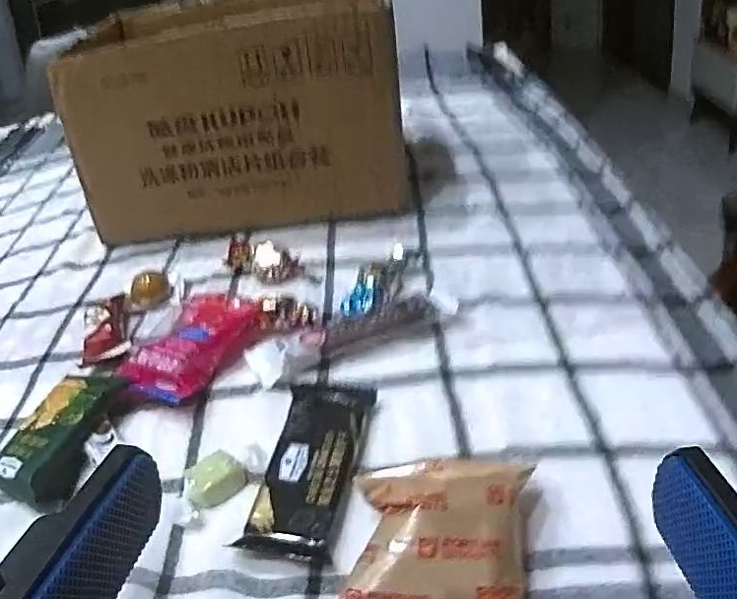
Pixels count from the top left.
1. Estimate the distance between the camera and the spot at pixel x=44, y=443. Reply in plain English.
Depth: 0.257 m.
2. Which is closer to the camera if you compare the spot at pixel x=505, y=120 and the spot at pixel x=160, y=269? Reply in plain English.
The spot at pixel x=160, y=269, I think.
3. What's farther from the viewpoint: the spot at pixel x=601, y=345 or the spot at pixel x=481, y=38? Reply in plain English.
The spot at pixel x=481, y=38 is deeper.
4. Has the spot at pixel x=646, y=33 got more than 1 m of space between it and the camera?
Yes.
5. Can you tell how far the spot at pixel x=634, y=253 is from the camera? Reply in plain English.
It's about 0.353 m away.
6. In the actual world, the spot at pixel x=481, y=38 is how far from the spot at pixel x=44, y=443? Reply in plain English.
Roughly 1.511 m.
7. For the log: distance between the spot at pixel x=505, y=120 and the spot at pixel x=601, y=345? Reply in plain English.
About 0.322 m apart.
